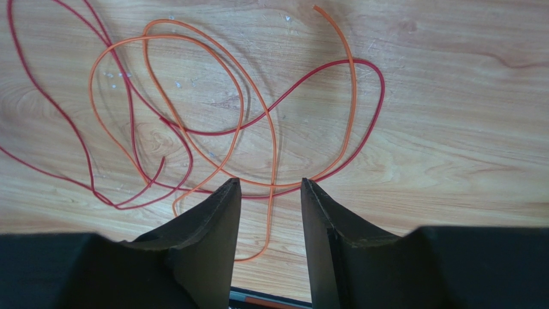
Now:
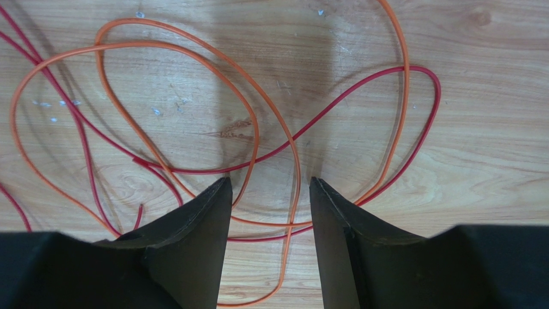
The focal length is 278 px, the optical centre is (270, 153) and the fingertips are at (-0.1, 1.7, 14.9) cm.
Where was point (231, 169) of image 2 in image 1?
[227, 133]
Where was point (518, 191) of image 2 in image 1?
[470, 179]
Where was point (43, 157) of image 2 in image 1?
[104, 113]
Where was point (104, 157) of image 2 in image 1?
[142, 116]
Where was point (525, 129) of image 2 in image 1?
[465, 120]
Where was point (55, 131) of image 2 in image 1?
[113, 94]
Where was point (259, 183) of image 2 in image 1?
[248, 147]
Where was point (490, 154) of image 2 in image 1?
[437, 140]
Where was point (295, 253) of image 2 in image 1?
[278, 216]
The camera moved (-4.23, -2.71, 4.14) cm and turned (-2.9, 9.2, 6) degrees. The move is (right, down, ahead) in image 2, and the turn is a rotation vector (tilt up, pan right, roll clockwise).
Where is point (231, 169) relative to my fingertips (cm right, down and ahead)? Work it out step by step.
Match in image 1: (227, 133)
Lens distortion: small
With the camera's turn undone = (227, 133) rotated by (2.9, -9.2, -6) degrees = (177, 125)
Disparity in x = 177 - 231 = -54 px
Pixels from centre = 177 - 270 = -93 px
Depth = (focal length × move right - pixels from centre × move ahead) / disparity = (278 × (-4.23) - (-93) × 4.14) / (-54) = (-1175.94 - (-385.02)) / (-54) = -790.92 / (-54) = 14.6 cm
Right of the camera = (x - centre x) × depth / focal length = (231 - 270) × 14.6 / 278 = -2.0 cm
Down from the camera = (y - centre y) × depth / focal length = (169 - 153) × 14.6 / 278 = 0.8 cm
Offset = (right, down, depth) - fingertips = (-2.0, 0.8, 14.6) - (-0.1, 1.7, 14.9) = (-1.9, -0.9, -0.3) cm
Would closing now pinch that exact spot? maybe
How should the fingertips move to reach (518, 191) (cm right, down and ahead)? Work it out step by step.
Match in image 1: (470, 179)
Lens distortion: small
With the camera's turn undone = (470, 179) rotated by (2.9, -9.2, -6) degrees = (409, 146)
Disparity in x = 409 - 518 = -109 px
Pixels from centre = 409 - 270 = 139 px
Depth = (focal length × move right - pixels from centre × move ahead) / disparity = (278 × (-4.23) - 139 × 4.14) / (-109) = (-1175.94 - 575.46) / (-109) = -1751.4 / (-109) = 16.1 cm
Right of the camera ≈ 14.6 cm
Down from the camera ≈ 2.2 cm
Offset = (right, down, depth) - fingertips = (14.6, 2.2, 16.1) - (-0.1, 1.7, 14.9) = (14.7, 0.5, 1.2) cm
Would closing now pinch that exact spot? no
